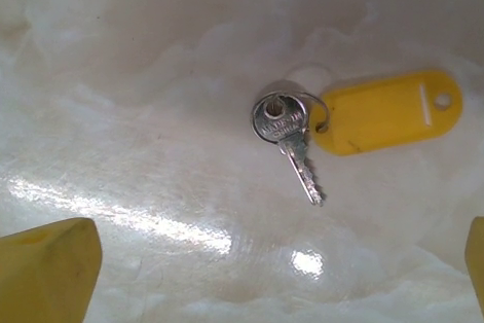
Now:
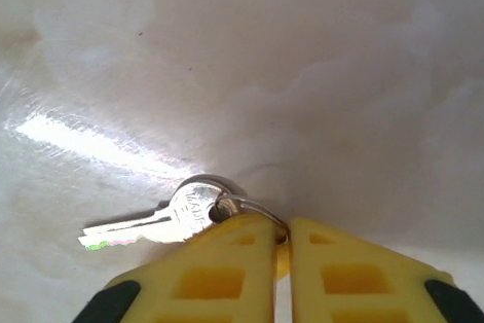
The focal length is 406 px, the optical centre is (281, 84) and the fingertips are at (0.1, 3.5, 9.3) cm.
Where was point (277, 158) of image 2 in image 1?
[199, 97]
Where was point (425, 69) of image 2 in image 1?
[287, 23]
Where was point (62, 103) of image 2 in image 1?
[46, 71]
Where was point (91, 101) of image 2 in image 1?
[67, 68]
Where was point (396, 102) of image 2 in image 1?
[271, 47]
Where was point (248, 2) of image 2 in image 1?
out of view
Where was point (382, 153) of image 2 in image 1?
[268, 85]
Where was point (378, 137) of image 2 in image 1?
[264, 74]
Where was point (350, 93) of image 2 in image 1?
[241, 44]
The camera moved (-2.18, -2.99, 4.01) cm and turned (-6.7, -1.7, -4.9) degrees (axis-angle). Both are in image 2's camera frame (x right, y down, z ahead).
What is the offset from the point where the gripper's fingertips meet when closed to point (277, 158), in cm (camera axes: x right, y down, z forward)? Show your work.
Match in image 1: (199, 97)
Lens distortion: small
Without the rotation = (199, 97) rotated by (6.7, 1.7, 4.9) degrees = (212, 43)
Parallax in y = 43 - 158 = -115 px
Pixels from centre = 43 - 84 = -41 px
Depth = (focal length * move down - pixels from centre * move ahead) / parallax = (406 * (-2.99) - (-41) * 4.01) / (-115) = (-1213.94 - (-164.41)) / (-115) = -1049.53 / (-115) = 9.1 cm
Right of the camera = (x - centre x) * depth / focal length = (277 - 281) * 9.1 / 406 = -0.1 cm
Down from the camera = (y - centre y) * depth / focal length = (158 - 84) * 9.1 / 406 = 1.7 cm
From the fingertips = (right, down, depth) - fingertips = (-0.1, 1.7, 9.1) - (0.1, 3.5, 9.3) = (-0.2, -1.8, -0.2) cm
Would closing now pinch that exact spot? maybe
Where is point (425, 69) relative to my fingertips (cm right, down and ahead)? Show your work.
Match in image 1: (287, 23)
Lens distortion: small
Without the rotation = (287, 23) rotated by (6.7, 1.7, 4.9) degrees = (307, -25)
Parallax in x = 307 - 425 = -118 px
Pixels from centre = 307 - 281 = 26 px
Depth = (focal length * move right - pixels from centre * move ahead) / parallax = (406 * (-2.18) - 26 * 4.01) / (-118) = (-885.08 - 104.26) / (-118) = -989.34 / (-118) = 8.4 cm
Right of the camera = (x - centre x) * depth / focal length = (425 - 281) * 8.4 / 406 = 3.0 cm
Down from the camera = (y - centre y) * depth / focal length = (69 - 84) * 8.4 / 406 = -0.3 cm
From the fingertips = (right, down, depth) - fingertips = (3.0, -0.3, 8.4) - (0.1, 3.5, 9.3) = (2.9, -3.8, -0.9) cm
Would closing now pinch that exact spot? no
